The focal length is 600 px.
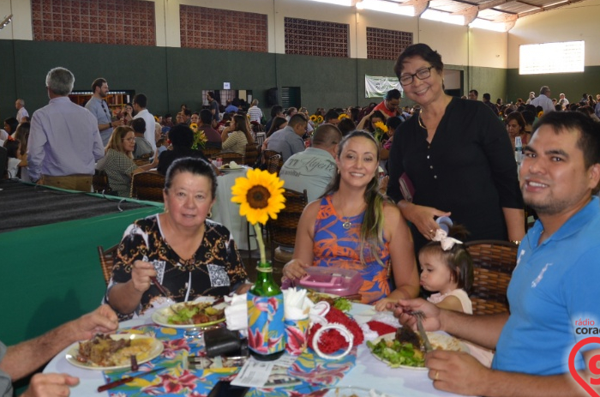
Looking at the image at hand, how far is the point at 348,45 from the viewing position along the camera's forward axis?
19448mm

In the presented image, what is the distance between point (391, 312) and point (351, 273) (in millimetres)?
197

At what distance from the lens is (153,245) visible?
2.21m

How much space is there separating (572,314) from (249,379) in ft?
2.47

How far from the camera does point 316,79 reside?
60.8 feet

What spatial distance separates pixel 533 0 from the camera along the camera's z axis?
23.4 metres

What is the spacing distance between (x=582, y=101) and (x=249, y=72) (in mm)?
8411

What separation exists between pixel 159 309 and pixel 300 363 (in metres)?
0.62

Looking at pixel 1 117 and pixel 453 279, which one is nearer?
pixel 453 279

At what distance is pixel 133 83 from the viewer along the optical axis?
13.8 metres

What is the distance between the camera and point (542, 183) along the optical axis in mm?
1539

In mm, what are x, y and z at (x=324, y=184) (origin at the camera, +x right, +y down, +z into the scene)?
(181, -104, 4467)

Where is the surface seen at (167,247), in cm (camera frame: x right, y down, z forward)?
(-49, 18, 222)

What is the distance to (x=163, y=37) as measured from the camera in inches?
564

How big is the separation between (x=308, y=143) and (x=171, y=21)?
8030mm

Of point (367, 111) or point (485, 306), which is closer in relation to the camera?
point (485, 306)

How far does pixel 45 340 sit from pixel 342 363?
2.95 ft

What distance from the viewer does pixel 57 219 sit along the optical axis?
9.66 ft

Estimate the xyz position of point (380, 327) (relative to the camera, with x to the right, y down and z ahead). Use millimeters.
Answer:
(231, 373, 1749)

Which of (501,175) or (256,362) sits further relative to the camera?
(501,175)

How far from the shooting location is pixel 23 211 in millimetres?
3160

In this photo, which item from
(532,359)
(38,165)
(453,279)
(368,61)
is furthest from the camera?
(368,61)

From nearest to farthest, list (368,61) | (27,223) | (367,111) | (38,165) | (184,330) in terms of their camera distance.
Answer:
(184,330) < (27,223) < (38,165) < (367,111) < (368,61)
